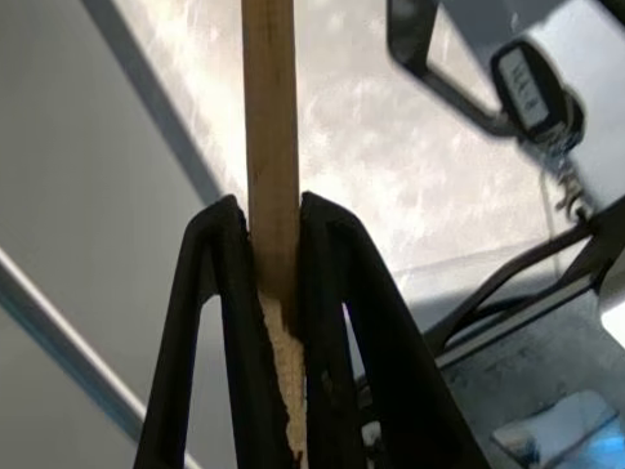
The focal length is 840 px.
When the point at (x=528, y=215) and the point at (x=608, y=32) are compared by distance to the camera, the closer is the point at (x=608, y=32).
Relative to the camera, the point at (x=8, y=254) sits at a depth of 21.1 in.
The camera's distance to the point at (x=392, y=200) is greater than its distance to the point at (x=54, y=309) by 20.9 in.
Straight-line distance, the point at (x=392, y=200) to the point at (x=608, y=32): 19.0 in.
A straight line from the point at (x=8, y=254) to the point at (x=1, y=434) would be 4.9 in long.
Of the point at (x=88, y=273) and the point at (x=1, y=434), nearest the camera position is the point at (x=1, y=434).
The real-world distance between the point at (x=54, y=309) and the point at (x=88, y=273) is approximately 3.1 in.
